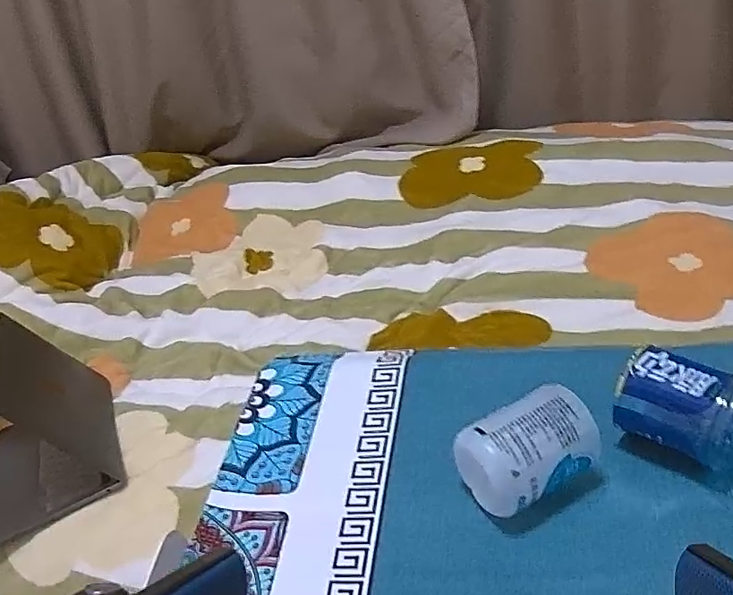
Is point <277, 1> in excess of 0.6 m from the lens? Yes or no?
yes

Is point <406, 242> or is point <399, 76> the farther one from the camera?
point <399, 76>

Measure point <231, 359> to point <406, 242>, straight line. In meters, please.
0.35 m

How far away does point <570, 128> sit from the point where this was shot? In meters, please.
1.37 m

depth of point <231, 359>
In meters, please.
0.93 m

